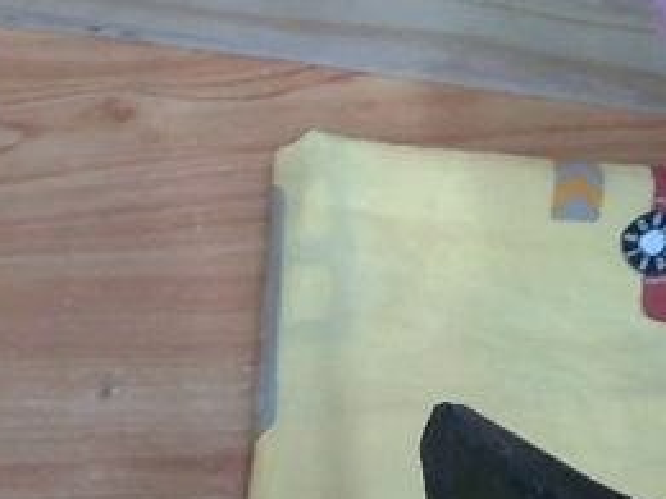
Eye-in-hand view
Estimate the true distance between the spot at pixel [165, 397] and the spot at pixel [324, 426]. Estimated: 0.049 m.
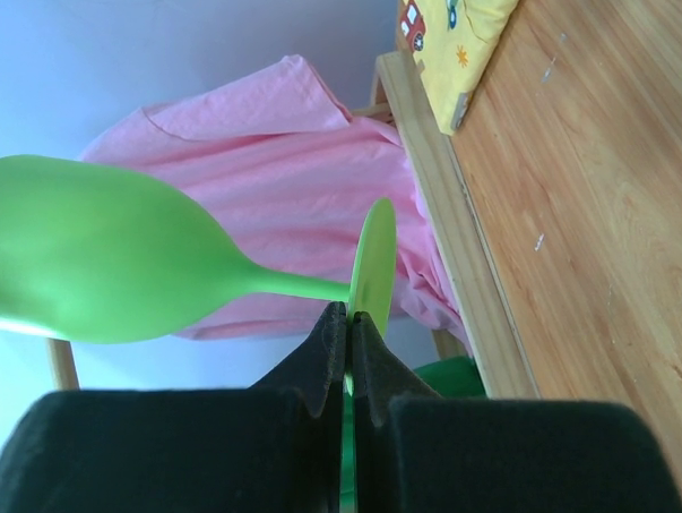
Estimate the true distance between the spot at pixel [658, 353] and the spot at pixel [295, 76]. Estimated: 0.402 m.
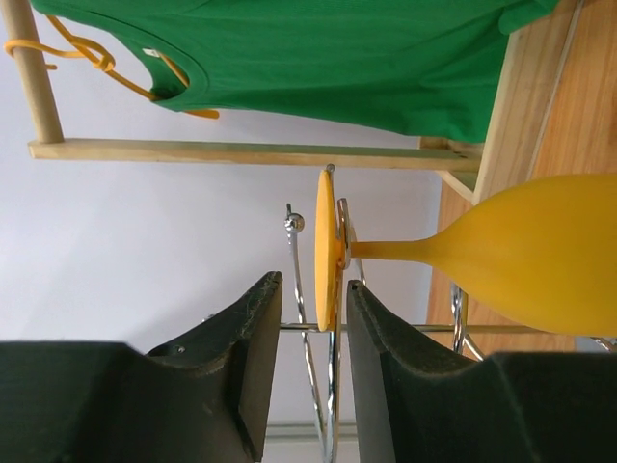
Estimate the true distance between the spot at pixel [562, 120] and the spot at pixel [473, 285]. Estimated: 0.282 m.
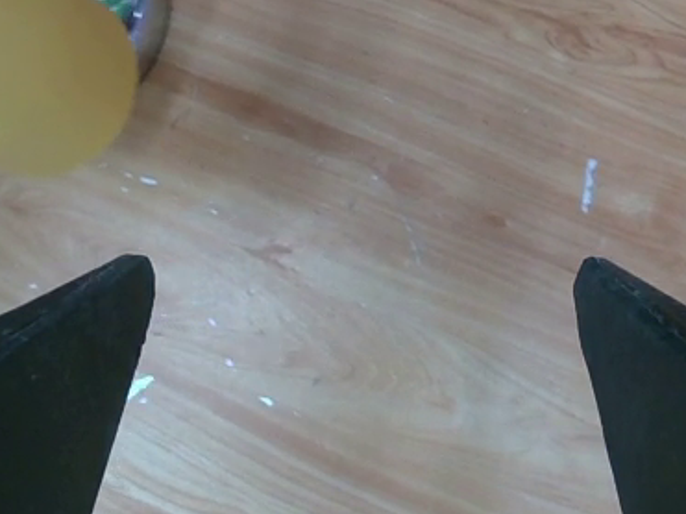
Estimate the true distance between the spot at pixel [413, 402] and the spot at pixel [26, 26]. Estimated: 0.228 m.
